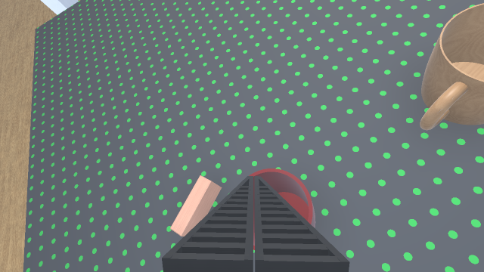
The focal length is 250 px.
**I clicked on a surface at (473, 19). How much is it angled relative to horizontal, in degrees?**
89

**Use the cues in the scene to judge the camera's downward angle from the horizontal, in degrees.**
59

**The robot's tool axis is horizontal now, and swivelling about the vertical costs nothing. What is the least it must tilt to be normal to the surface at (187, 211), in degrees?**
90

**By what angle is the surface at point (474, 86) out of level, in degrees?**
90

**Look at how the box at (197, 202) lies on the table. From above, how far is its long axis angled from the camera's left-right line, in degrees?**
61

